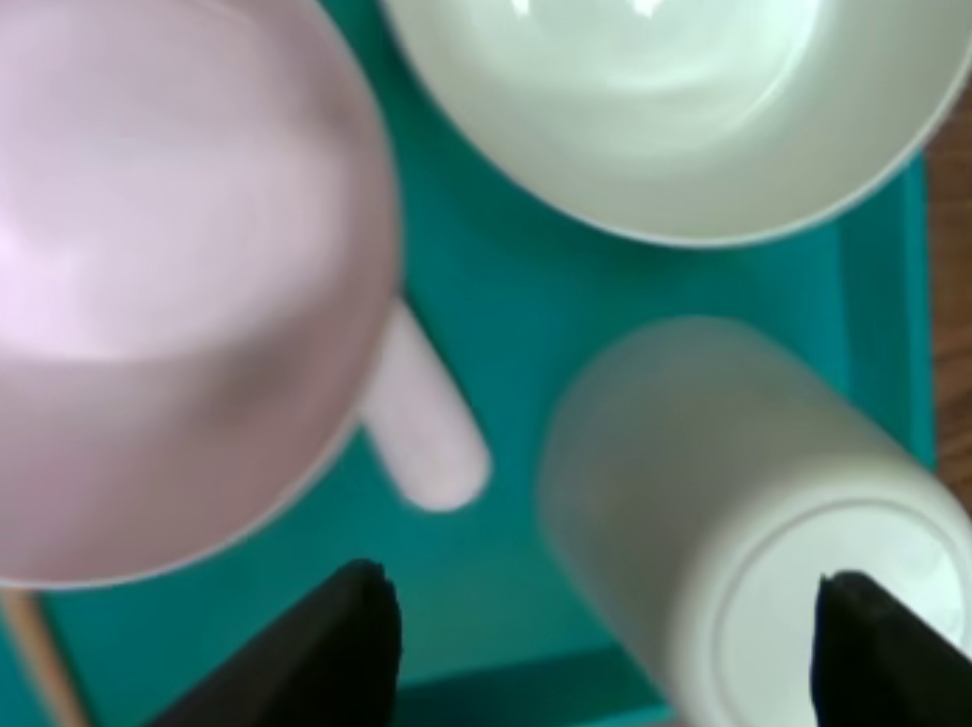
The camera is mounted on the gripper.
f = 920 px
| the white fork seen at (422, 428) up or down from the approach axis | Down. |
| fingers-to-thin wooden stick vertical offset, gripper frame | Down 0.098 m. |
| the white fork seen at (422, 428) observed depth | 0.204 m. |
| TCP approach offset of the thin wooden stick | 0.068 m. |
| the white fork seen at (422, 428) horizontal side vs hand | Left. |
